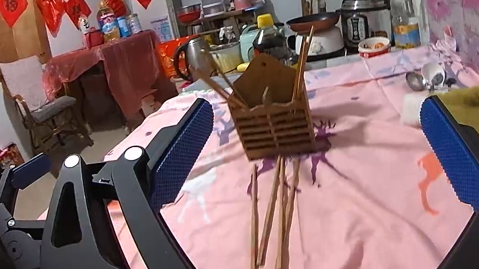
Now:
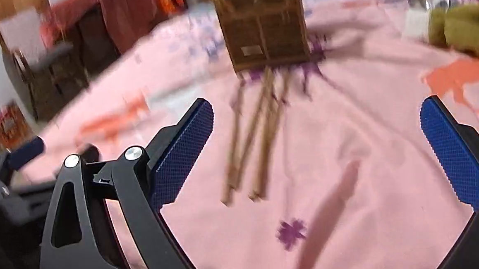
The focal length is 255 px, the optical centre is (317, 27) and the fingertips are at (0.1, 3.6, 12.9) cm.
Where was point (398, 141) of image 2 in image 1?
[397, 224]
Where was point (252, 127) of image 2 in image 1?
[270, 212]
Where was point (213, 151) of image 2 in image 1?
[238, 234]
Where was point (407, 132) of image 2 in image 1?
[406, 214]
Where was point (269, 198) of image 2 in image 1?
out of view
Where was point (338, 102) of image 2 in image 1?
[344, 190]
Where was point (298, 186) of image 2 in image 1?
[314, 262]
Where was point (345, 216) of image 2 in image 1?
out of view
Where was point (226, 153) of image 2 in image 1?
[249, 236]
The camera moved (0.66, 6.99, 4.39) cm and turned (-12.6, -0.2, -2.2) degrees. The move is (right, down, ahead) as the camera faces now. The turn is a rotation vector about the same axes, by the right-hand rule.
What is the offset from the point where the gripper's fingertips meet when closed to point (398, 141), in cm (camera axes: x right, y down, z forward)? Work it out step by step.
In image 1: (397, 224)
Lens distortion: too large to triangulate
Estimated depth ~ 24.7 cm
Right of the camera ~ 8.8 cm
Down from the camera ~ 12.4 cm
Offset = (right, down, depth) - fingertips = (8.8, 12.4, 24.7) - (0.1, 3.6, 12.9) = (8.7, 8.8, 11.8) cm
Between the fingers? no
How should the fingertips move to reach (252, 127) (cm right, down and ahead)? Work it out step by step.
In image 1: (270, 212)
Lens distortion: too large to triangulate
Estimated depth ~ 30.6 cm
Right of the camera ~ -8.3 cm
Down from the camera ~ 13.0 cm
Offset = (right, down, depth) - fingertips = (-8.3, 13.0, 30.6) - (0.1, 3.6, 12.9) = (-8.4, 9.4, 17.7) cm
Between the fingers? no
